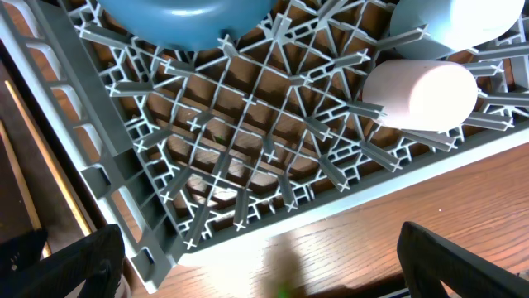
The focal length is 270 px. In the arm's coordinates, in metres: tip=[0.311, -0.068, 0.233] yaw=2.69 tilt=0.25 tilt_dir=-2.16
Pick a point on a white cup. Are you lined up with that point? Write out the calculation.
White cup: pixel (421, 92)
Where the gripper would land: (256, 140)
Offset right in the picture ≈ 0.135 m
Offset up in the picture ≈ 0.058 m
Picture right, in the arm's axes = (cos(yaw), sin(yaw)) = (cos(2.69), sin(2.69)) = (-0.900, 0.436)
Picture up, in the arm's axes = (-sin(yaw), cos(yaw)) = (-0.436, -0.900)
Move = offset right · picture right + offset up · picture up = 0.135 · (-0.900, 0.436) + 0.058 · (-0.436, -0.900) = (-0.147, 0.007) m
Goal = tip + move = (0.311, -0.068) + (-0.147, 0.007) = (0.164, -0.061) m
Length of the move = √((-0.147)² + 0.007²) = 0.147 m
Lined up (within 0.02 m)? 0.147 ≥ 0.02, so no
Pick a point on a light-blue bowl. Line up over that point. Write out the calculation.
Light-blue bowl: pixel (455, 21)
Where the gripper would land: (256, 140)
Offset right in the picture ≈ 0.157 m
Offset up in the picture ≈ 0.113 m
Picture right, in the arm's axes = (cos(yaw), sin(yaw)) = (cos(2.69), sin(2.69)) = (-0.900, 0.436)
Picture up, in the arm's axes = (-sin(yaw), cos(yaw)) = (-0.436, -0.900)
Move = offset right · picture right + offset up · picture up = 0.157 · (-0.900, 0.436) + 0.113 · (-0.436, -0.900) = (-0.191, -0.033) m
Goal = tip + move = (0.311, -0.068) + (-0.191, -0.033) = (0.120, -0.101) m
Length of the move = √((-0.191)² + (-0.033)²) = 0.194 m
Lined up before the move (within 0.02 m)? 0.194 ≥ 0.02, so no
